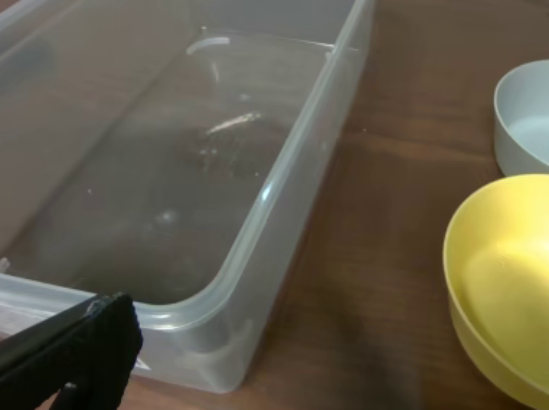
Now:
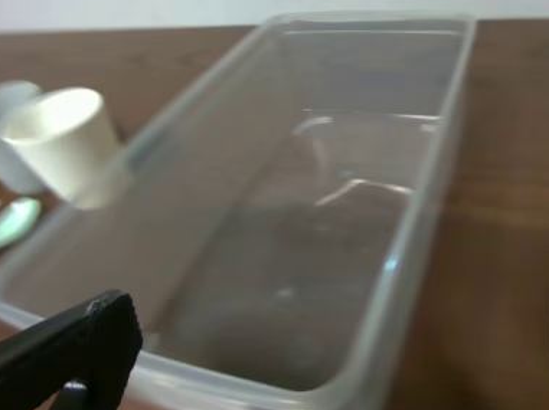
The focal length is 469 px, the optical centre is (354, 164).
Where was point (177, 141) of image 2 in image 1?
[38, 41]
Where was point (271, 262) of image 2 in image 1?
[153, 186]
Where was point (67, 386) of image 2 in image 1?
on the gripper
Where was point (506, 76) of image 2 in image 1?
[414, 13]
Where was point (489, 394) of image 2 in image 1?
[372, 314]
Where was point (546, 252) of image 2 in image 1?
[438, 182]
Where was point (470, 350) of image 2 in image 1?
[357, 273]
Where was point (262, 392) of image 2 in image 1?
hidden
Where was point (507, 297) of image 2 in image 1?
[397, 223]
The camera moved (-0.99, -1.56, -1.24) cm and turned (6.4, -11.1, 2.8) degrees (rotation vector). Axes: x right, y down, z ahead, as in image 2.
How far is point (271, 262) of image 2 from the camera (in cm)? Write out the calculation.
In image 1: (153, 186)
Lens distortion: small
Without the rotation = (153, 186) rotated by (-6.4, 11.1, -2.8) degrees = (254, 243)
Shift in y = 243 - 262 = -19 px
Pixels from centre = 243 - 164 = 79 px
Depth = (focal length * move down - pixels from centre * move ahead) / shift = (469 * (-1.56) - 79 * (-1.24)) / (-19) = (-731.64 - (-97.96)) / (-19) = -633.68 / (-19) = 33.4 cm
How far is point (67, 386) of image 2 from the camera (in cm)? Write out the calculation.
In image 1: it moves with the camera, so can't triangulate
Depth by eye ≈ 7.7 cm
